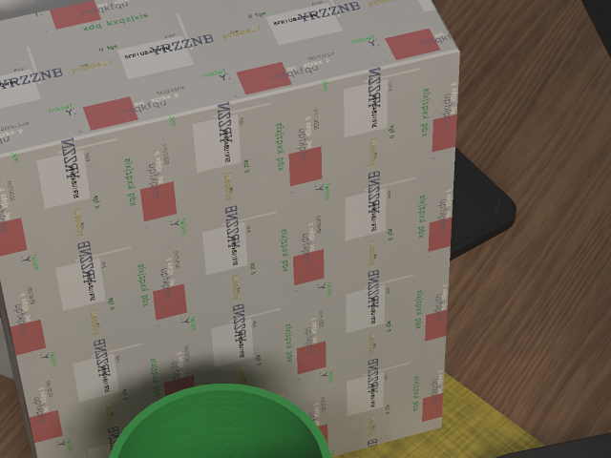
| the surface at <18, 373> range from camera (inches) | 27.6 |
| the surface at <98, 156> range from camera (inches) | 24.5 |
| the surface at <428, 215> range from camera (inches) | 27.3 |
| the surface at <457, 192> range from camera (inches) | 34.4 |
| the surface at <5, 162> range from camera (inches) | 24.0 |
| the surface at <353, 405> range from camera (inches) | 29.9 |
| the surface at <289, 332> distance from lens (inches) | 28.2 |
